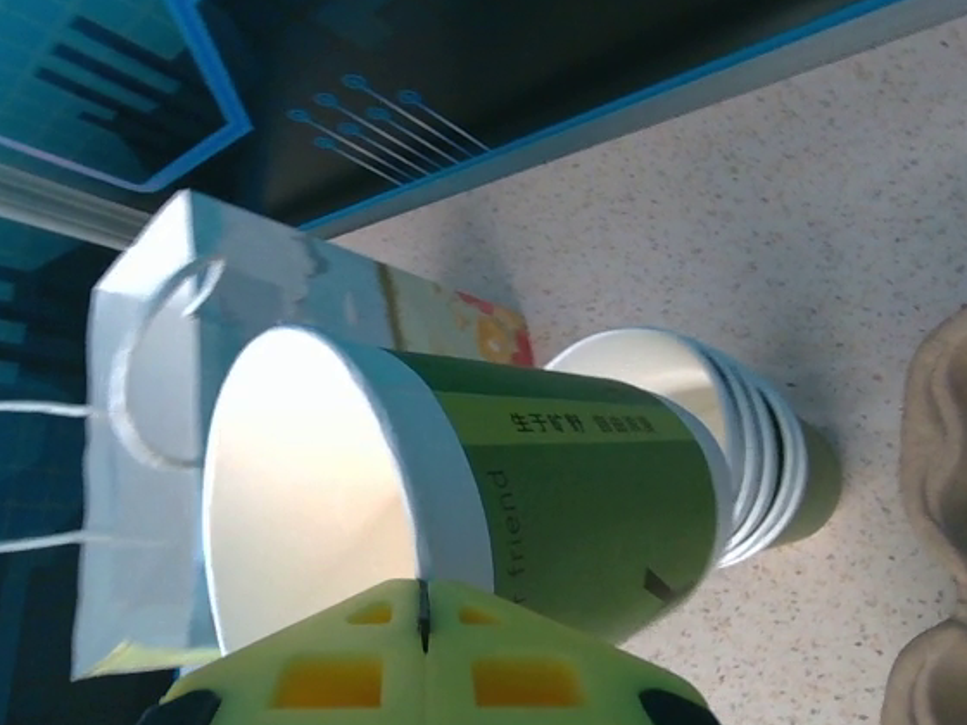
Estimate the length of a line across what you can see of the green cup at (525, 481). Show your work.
Physical size: about 12.7 cm
Edges: (204, 490), (727, 476)
Size in pixels = sqrt((727 - 204)^2 + (490 - 476)^2) = 523 px
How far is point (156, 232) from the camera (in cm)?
34.2
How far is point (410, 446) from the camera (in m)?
0.104
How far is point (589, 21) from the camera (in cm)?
42.3
